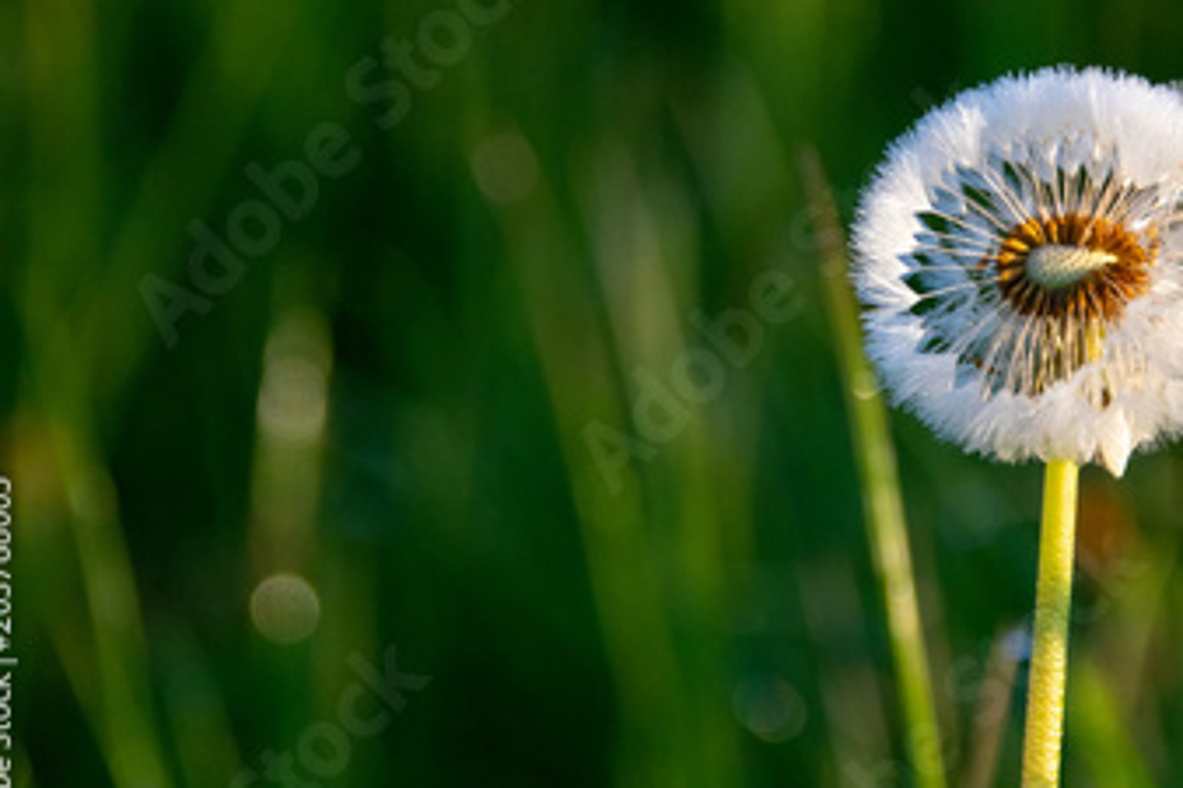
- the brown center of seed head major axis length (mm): 16
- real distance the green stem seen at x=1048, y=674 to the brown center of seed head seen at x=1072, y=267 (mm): 43
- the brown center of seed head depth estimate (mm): 346
